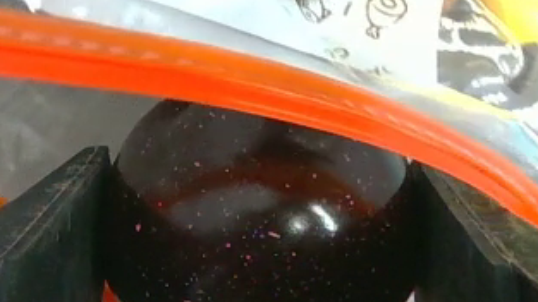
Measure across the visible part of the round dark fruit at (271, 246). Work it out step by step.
True size ≈ 5.7 cm
Edges: (108, 216), (415, 273)
Apparent size = √((415 - 108)² + (273 - 216)²) = 312 px
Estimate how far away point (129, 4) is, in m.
0.134
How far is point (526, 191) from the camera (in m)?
0.132
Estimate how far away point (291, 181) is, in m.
0.112
